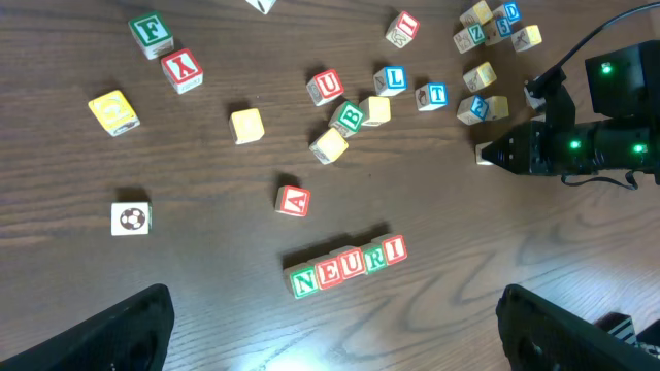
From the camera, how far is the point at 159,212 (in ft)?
1.159

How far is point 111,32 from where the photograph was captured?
35.0 cm

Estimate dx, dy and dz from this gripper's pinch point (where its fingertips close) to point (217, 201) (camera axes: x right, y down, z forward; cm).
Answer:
(-12.8, -1.6, 28.0)

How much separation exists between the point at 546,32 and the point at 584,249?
0.404m

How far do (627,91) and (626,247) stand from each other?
19.40 inches

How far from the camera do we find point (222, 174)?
38.0 centimetres

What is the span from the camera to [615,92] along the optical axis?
0.325 metres

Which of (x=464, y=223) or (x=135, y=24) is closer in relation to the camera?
(x=135, y=24)

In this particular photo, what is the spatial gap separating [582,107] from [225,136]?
0.654 meters

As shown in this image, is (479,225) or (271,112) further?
(479,225)

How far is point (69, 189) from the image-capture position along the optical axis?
0.326 m

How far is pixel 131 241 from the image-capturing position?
1.121 ft

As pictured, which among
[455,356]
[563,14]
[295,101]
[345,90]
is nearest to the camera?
[295,101]

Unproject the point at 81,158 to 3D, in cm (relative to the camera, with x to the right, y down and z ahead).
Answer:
(-25.1, -2.8, 33.2)

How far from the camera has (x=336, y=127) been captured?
422 mm

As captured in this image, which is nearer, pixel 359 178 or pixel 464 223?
pixel 359 178

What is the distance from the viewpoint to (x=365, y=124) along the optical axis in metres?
0.440

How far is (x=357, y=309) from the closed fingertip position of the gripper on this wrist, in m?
0.357

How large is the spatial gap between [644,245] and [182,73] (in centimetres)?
88.7

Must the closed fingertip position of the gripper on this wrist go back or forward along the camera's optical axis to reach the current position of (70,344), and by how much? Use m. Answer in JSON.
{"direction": "back", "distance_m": 0.030}

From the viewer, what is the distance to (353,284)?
0.429 m

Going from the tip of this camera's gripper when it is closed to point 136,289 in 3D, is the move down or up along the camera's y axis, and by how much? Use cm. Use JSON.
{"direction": "down", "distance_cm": 7.2}

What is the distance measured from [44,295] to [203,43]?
0.991 feet

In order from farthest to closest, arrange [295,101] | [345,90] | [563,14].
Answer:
[563,14]
[345,90]
[295,101]

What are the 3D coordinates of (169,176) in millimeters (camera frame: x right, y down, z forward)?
(-176, -10, 360)

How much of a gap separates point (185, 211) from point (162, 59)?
16.1cm

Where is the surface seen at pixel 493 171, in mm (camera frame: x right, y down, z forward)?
(257, -23, 534)
